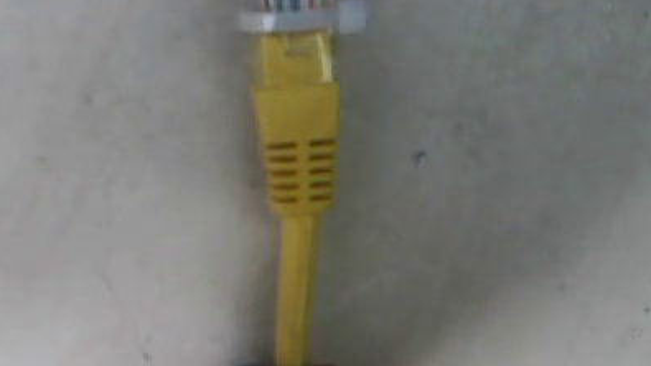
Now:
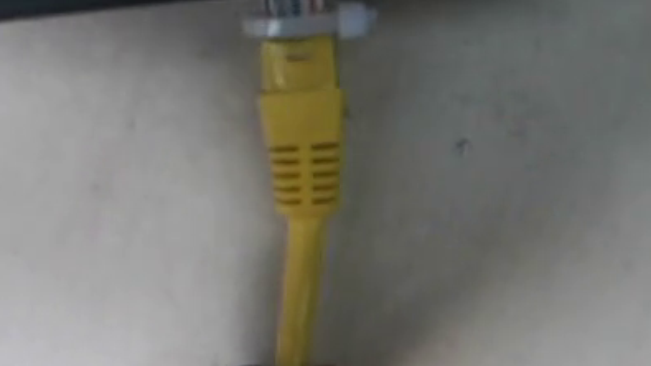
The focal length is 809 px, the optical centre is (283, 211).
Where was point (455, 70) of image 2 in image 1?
[424, 83]
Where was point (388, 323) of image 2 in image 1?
[333, 326]
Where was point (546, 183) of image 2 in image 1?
[498, 203]
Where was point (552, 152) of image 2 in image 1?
[507, 174]
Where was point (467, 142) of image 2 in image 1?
[428, 155]
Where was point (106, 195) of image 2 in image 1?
[62, 169]
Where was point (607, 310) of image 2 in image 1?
[541, 331]
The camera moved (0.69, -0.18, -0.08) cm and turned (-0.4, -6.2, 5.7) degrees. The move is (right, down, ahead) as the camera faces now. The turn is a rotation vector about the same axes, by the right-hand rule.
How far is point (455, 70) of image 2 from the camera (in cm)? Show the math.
Match in image 1: (424, 83)
Lens distortion: small
Without the rotation = (424, 83) rotated by (0.4, 6.2, -5.7) degrees = (502, 56)
Parallax in x = 502 - 455 = 47 px
Pixels from centre = 502 - 283 = 219 px
Depth = (focal length * move right - pixels from centre * move ahead) / parallax = (809 * 0.69 - 219 * (-0.08)) / 47 = (558.21 - (-17.52)) / 47 = 575.73 / 47 = 12.2 cm
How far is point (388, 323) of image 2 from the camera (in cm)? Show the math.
Match in image 1: (333, 326)
Lens distortion: small
Without the rotation = (333, 326) rotated by (0.4, 6.2, -5.7) degrees = (433, 312)
Parallax in x = 433 - 388 = 45 px
Pixels from centre = 433 - 283 = 150 px
Depth = (focal length * move right - pixels from centre * move ahead) / parallax = (809 * 0.69 - 150 * (-0.08)) / 45 = (558.21 - (-12)) / 45 = 570.21 / 45 = 12.7 cm
